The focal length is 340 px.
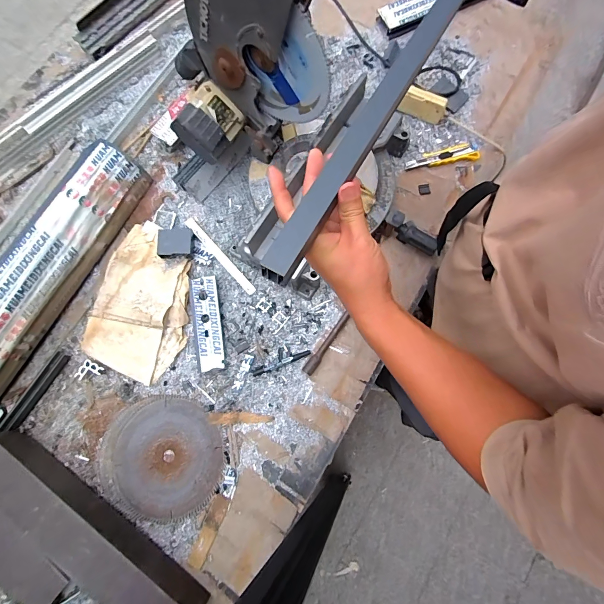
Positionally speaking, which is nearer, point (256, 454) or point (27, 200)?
point (256, 454)

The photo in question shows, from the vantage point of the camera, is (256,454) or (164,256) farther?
(164,256)

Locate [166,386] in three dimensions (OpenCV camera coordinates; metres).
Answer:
(-0.301, 0.189, 0.755)

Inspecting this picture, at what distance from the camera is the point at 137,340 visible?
76.9cm

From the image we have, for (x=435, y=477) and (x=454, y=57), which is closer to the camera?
(x=454, y=57)

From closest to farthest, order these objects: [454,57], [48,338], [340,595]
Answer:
[48,338]
[454,57]
[340,595]

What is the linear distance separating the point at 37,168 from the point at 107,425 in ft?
2.180

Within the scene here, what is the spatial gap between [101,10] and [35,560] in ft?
4.153

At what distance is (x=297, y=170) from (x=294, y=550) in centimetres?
66.7

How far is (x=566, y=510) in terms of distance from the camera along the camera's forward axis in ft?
0.662

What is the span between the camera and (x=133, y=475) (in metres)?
0.709

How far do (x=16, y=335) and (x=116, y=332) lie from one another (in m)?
0.181

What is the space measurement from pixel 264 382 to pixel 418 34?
63.4cm

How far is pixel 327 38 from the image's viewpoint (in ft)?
2.994

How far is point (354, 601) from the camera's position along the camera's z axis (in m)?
1.144

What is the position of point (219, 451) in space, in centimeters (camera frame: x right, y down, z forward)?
(-17.3, 31.2, 71.0)

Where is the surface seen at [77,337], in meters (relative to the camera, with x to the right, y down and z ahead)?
(-0.515, 0.083, 0.780)

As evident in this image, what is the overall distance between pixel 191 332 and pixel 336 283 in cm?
51.7

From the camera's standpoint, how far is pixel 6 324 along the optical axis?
68.7cm

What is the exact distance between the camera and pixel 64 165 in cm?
85.7

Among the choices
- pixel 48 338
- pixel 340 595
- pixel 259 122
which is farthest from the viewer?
pixel 340 595

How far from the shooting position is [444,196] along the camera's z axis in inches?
32.07

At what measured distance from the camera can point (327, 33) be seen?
92.0 centimetres
